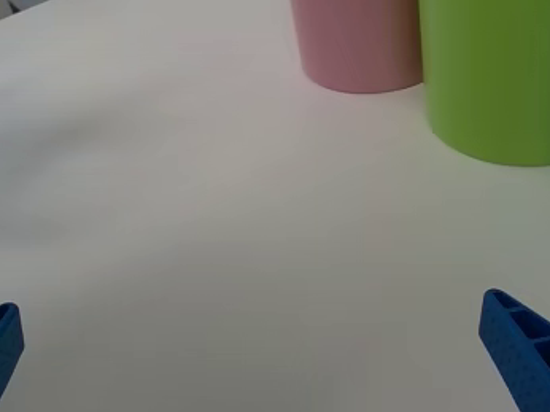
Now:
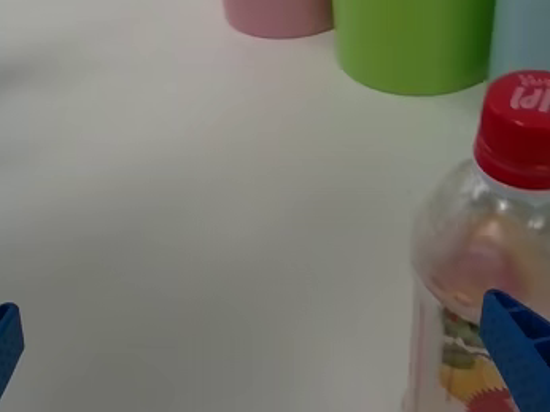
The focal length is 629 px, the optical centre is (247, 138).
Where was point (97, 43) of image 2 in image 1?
[167, 96]
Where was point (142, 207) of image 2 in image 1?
[208, 292]
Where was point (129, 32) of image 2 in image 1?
[200, 84]
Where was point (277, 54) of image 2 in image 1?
[359, 112]
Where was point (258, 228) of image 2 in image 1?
[338, 325]
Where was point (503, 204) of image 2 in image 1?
out of view
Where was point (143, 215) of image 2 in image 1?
[210, 302]
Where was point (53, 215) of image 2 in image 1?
[112, 296]
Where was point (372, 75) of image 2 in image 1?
[469, 141]
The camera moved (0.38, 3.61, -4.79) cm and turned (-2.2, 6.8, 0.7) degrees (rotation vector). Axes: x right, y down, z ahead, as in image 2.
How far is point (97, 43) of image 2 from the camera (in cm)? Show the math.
Same point in image 1: (167, 96)
Lens distortion: small
With the camera's turn undone = (167, 96) rotated by (2.2, -6.8, -0.7) degrees = (89, 72)
Parallax in y = 72 - 43 = 29 px
Pixels from centre = 72 - 138 = -66 px
Depth = (focal length * move down - pixels from centre * move ahead) / parallax = (629 * 3.61 - (-66) * (-4.79)) / 29 = (2270.69 - 316.14) / 29 = 1954.55 / 29 = 67.4 cm
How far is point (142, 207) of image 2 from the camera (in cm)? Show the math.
Same point in image 1: (208, 292)
Lens distortion: small
With the camera's turn undone = (208, 292) rotated by (2.2, -6.8, -0.7) degrees = (135, 270)
Parallax in y = 270 - 207 = 63 px
Pixels from centre = 270 - 138 = 132 px
Depth = (focal length * move down - pixels from centre * move ahead) / parallax = (629 * 3.61 - 132 * (-4.79)) / 63 = (2270.69 - (-632.28)) / 63 = 2902.97 / 63 = 46.1 cm
